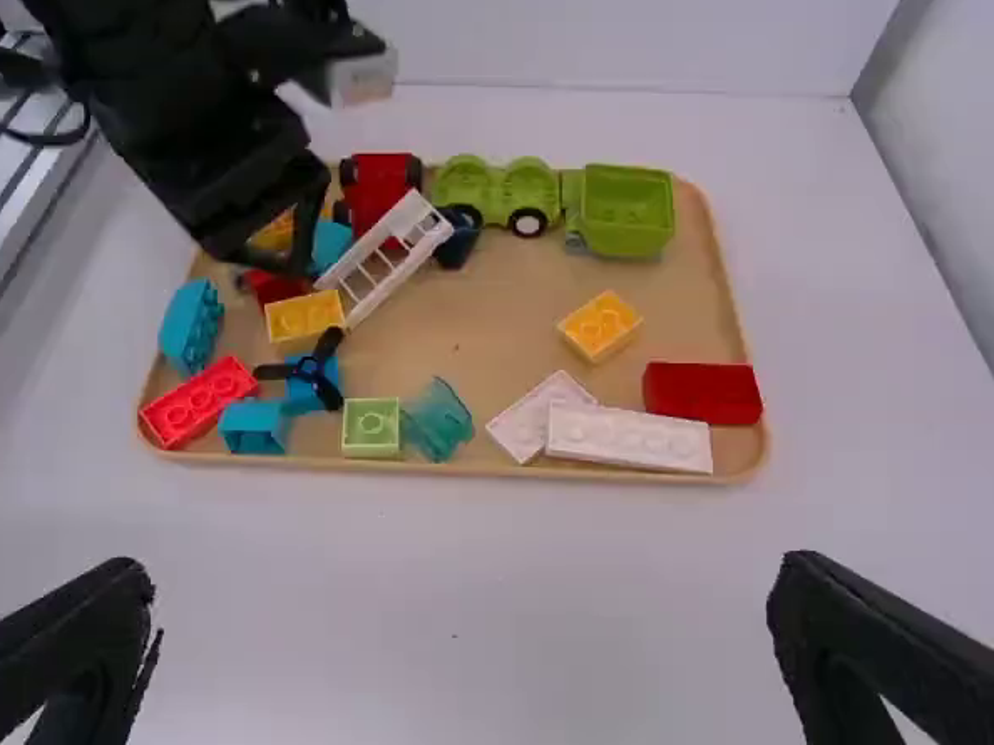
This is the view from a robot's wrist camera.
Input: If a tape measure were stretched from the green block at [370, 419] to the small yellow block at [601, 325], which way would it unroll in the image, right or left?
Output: Right.
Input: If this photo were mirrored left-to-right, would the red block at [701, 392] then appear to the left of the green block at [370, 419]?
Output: Yes.
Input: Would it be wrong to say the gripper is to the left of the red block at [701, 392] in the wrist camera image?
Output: No.
